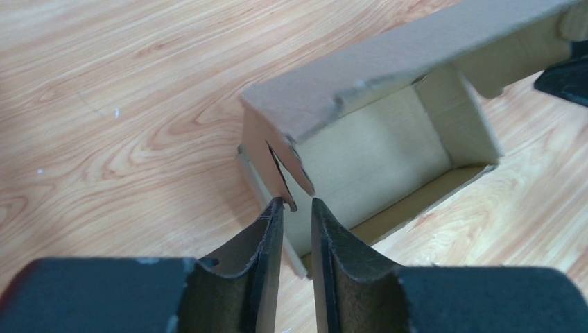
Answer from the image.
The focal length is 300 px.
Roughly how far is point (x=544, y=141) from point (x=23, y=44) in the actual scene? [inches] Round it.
19
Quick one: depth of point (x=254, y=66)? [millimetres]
254
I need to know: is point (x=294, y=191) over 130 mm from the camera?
yes
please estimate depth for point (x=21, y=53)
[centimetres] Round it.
22
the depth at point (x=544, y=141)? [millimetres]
313
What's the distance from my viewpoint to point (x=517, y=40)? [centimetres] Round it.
17
